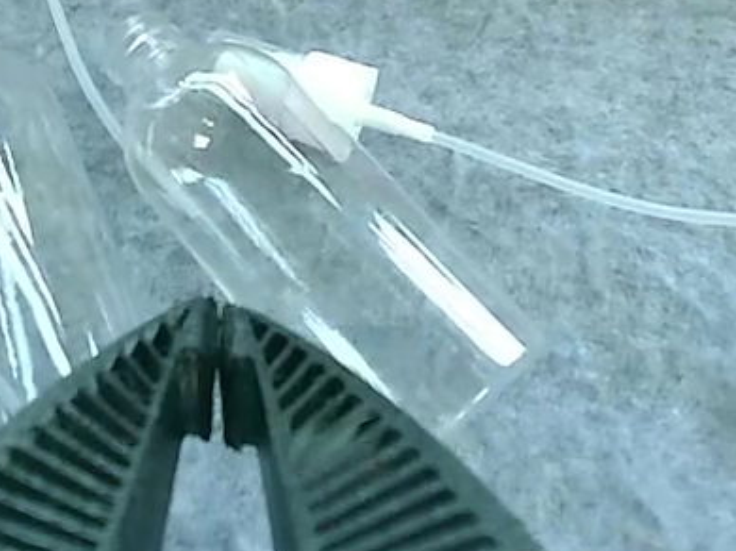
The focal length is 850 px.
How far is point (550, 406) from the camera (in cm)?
18.2
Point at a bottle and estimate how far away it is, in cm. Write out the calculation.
Pixel: (306, 233)
Endpoints: (127, 46), (472, 406)
Apparent size = sqrt((472 - 127)^2 + (406 - 46)^2) = 499 px
Physical size: about 12.0 cm
Depth = focal length * physical size / apparent size = 850 * 12.0 / 499 = 20.4 cm
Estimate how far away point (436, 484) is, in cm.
8.8
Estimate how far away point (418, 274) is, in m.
0.19
